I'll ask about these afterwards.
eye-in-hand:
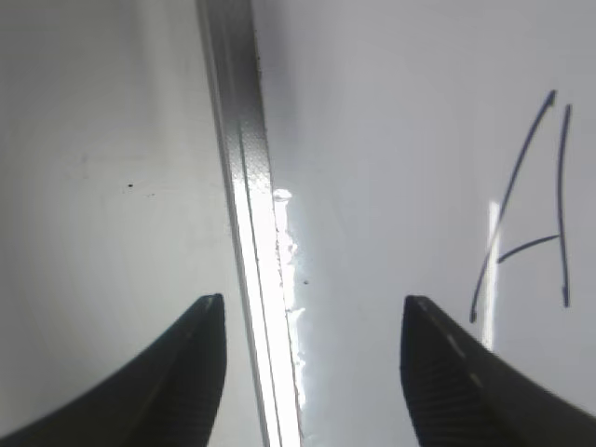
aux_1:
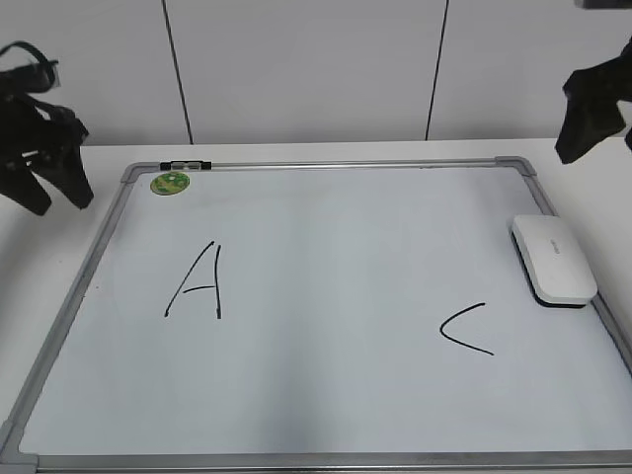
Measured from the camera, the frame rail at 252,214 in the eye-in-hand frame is 0.203 metres away.
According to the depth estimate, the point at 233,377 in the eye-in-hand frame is 0.234 metres from the camera.
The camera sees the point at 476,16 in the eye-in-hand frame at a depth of 0.194 metres.
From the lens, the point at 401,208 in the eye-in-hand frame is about 0.219 metres away.
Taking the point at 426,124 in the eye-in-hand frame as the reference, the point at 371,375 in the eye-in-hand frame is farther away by 0.042 metres.
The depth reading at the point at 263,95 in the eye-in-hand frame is 0.186 metres.
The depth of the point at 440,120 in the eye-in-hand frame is 0.208 metres.
